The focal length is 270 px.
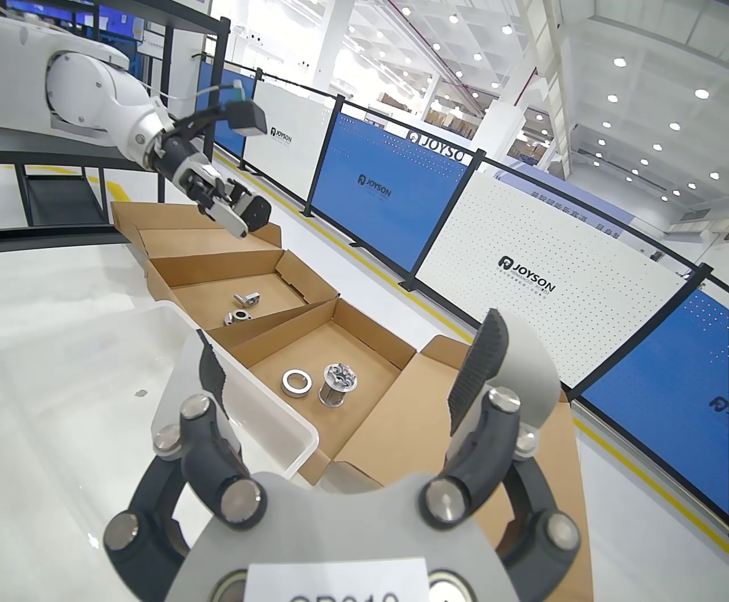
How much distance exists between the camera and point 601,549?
0.913 m

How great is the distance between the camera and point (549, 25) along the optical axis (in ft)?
10.915

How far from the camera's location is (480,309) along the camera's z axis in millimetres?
1802

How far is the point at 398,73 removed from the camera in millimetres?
5591

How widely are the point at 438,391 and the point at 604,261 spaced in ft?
5.049

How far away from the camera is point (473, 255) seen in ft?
5.904

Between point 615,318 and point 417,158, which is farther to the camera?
point 417,158

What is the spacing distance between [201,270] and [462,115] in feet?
23.862

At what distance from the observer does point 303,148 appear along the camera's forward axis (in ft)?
8.420

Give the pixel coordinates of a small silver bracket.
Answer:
(245, 296)

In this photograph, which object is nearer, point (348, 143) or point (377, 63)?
point (348, 143)

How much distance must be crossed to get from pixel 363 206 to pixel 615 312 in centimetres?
178.0

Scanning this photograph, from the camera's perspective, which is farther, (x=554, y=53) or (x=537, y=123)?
(x=537, y=123)

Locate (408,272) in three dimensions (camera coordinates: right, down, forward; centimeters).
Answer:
(38.2, -18.8, 208.3)

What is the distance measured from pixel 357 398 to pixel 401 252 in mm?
1773

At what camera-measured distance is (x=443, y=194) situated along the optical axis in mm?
1854

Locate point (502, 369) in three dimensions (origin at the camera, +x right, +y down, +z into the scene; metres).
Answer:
(0.043, 0.021, 0.082)

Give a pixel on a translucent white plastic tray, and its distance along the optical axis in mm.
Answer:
[272, 410], 322 mm

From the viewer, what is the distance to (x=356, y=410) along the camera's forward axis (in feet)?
1.436
